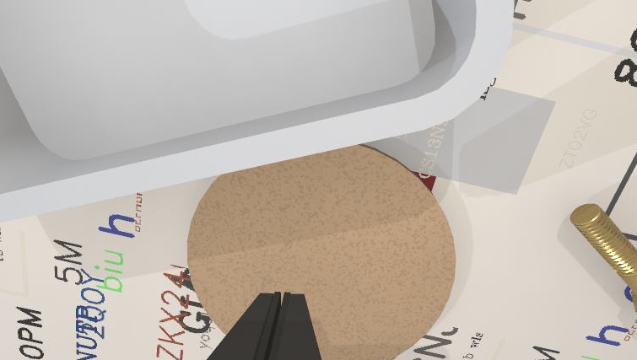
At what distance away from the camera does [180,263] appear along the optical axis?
14.6 centimetres

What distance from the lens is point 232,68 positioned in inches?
4.56

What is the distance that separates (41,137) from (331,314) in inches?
4.99

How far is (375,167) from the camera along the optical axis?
12.1 cm

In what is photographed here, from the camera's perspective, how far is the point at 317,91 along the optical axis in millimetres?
116

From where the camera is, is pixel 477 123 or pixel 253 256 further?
pixel 253 256

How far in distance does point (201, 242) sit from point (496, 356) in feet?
0.432

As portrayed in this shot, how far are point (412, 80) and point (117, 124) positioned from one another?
102 mm

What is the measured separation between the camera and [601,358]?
14.4cm

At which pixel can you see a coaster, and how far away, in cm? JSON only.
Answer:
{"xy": [327, 250], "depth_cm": 13.4}

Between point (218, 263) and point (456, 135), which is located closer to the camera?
point (456, 135)

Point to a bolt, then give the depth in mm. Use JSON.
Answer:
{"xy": [635, 271], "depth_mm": 117}

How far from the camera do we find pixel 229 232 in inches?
5.31

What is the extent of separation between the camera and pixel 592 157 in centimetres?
11.7

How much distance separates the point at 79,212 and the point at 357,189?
0.110 m

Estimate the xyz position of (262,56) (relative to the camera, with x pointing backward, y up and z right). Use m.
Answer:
(-0.114, 0.040, -0.018)

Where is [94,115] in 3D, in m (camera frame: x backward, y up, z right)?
(-0.126, 0.022, -0.078)

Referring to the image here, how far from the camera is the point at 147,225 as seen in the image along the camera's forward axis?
0.465 feet
